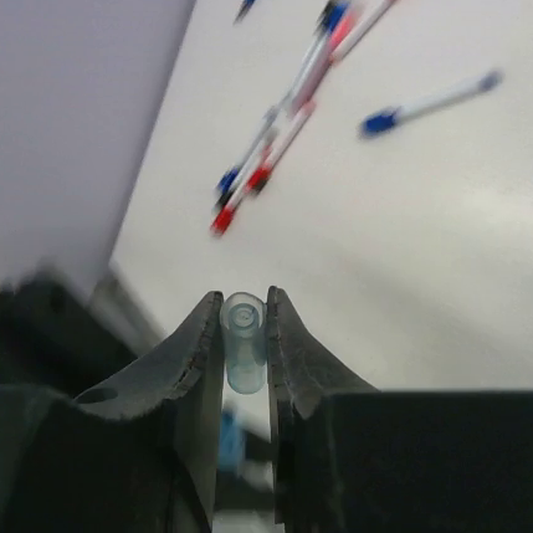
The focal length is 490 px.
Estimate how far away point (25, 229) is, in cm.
69.4
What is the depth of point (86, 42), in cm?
64.2
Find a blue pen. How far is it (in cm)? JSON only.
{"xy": [388, 119], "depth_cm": 36.8}
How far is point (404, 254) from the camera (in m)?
0.344
